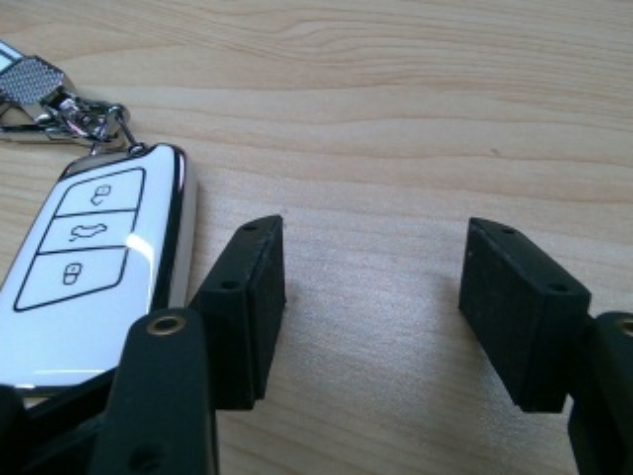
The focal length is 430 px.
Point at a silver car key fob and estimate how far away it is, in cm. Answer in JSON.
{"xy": [99, 268], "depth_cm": 9.5}
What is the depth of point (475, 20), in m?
0.168
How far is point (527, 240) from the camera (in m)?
0.084
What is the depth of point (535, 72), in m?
0.154
